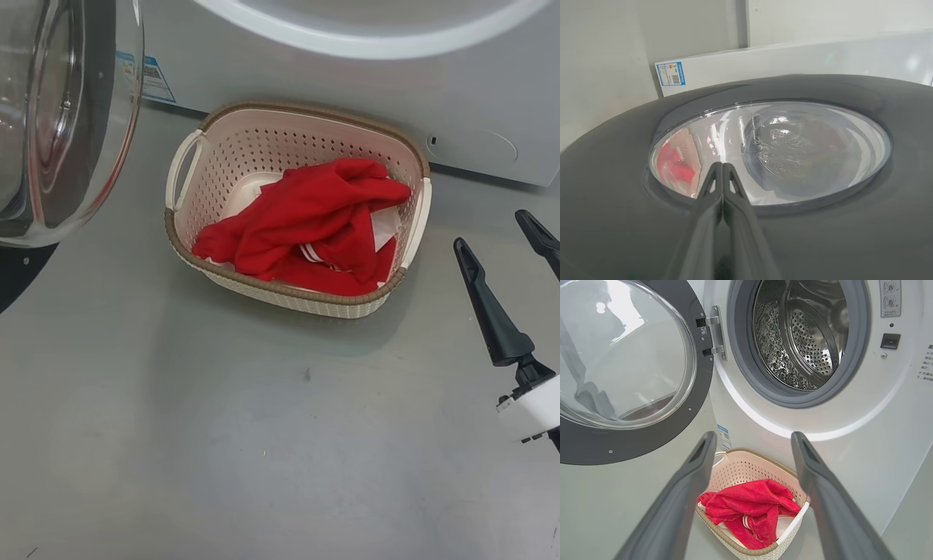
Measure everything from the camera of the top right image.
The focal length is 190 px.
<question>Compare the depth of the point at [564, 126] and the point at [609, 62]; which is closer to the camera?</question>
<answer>Comparing how far the point at [564, 126] and the point at [609, 62] are from the camera, the nearer is the point at [564, 126].</answer>
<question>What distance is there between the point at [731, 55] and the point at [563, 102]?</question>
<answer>Between the point at [731, 55] and the point at [563, 102], the distance is 377 mm.</answer>
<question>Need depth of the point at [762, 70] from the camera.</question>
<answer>From the viewpoint of this photo, the point at [762, 70] is 450 mm away.</answer>
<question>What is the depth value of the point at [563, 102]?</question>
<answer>The point at [563, 102] is at a depth of 347 mm.</answer>
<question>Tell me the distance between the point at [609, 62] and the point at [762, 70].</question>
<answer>As the crow flies, the point at [609, 62] to the point at [762, 70] is 374 mm.</answer>
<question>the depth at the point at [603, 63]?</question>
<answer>Measured from the camera, the point at [603, 63] is 421 mm away.</answer>
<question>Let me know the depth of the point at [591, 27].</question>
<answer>The depth of the point at [591, 27] is 391 mm.</answer>
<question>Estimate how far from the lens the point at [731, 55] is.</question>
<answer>The point at [731, 55] lies at roughly 450 mm from the camera.</answer>
